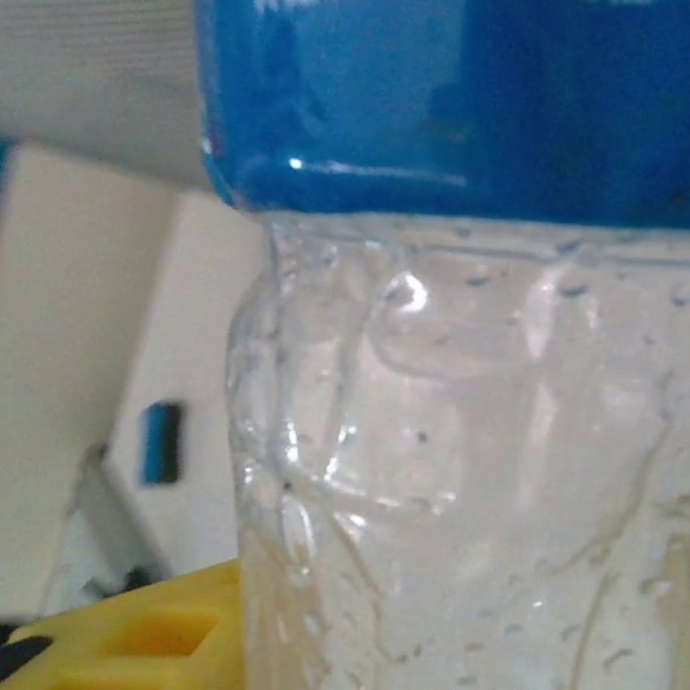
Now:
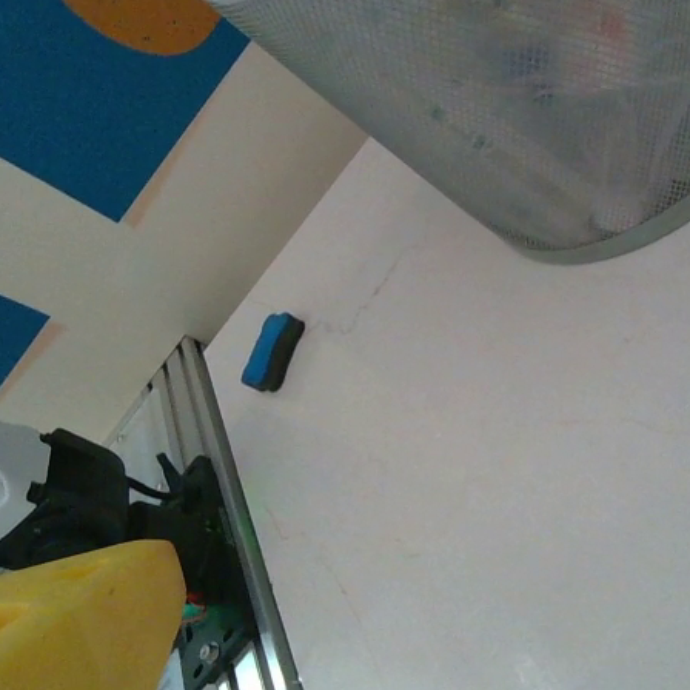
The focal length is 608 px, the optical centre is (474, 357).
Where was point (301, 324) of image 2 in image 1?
[176, 408]
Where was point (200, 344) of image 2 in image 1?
[103, 450]
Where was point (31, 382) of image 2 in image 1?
out of view
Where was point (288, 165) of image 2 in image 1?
[117, 245]
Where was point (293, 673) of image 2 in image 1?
out of view
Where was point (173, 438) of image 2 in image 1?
[105, 557]
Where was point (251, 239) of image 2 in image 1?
[111, 331]
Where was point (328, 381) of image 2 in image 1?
[219, 457]
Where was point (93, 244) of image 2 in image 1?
out of view
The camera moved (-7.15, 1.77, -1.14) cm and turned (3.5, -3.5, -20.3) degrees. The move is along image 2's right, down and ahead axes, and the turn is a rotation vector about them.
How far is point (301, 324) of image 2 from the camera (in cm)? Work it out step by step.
Same point in image 1: (176, 408)
Lens distortion: small
Corrected for the turn = (176, 408) rotated by (-3.5, 3.5, 20.3) degrees = (214, 345)
Shift in x = 214 - 301 = -87 px
Pixels from centre = 214 - 474 = -260 px
Depth = (focal length * move right - pixels from centre * move ahead) / shift = (608 * (-7.15) - (-260) * (-1.14)) / (-87) = (-4347.2 - 296.4) / (-87) = -4643.6 / (-87) = 53.4 cm
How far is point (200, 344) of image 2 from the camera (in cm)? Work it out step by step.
Same point in image 1: (103, 450)
Lens distortion: small
Corrected for the turn = (103, 450) rotated by (-3.5, 3.5, 20.3) degrees = (135, 359)
Shift in x = 135 - 200 = -65 px
Pixels from centre = 135 - 474 = -339 px
Depth = (focal length * move right - pixels from centre * move ahead) / shift = (608 * (-7.15) - (-339) * (-1.14)) / (-65) = (-4347.2 - 386.46) / (-65) = -4733.66 / (-65) = 72.8 cm
